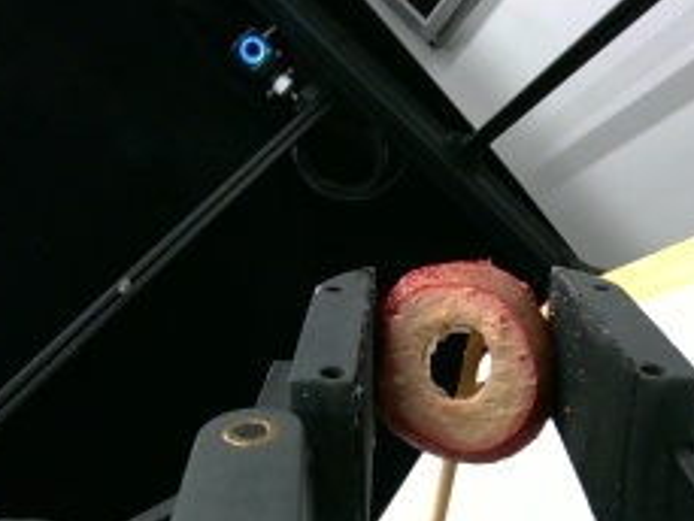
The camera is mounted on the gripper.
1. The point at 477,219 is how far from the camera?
155.9 centimeters
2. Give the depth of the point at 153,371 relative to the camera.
133.4 centimeters
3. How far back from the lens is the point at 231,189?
146.6 centimeters
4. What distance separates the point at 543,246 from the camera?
153.7 centimeters
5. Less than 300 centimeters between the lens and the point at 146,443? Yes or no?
yes
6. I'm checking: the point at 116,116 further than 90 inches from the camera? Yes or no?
no
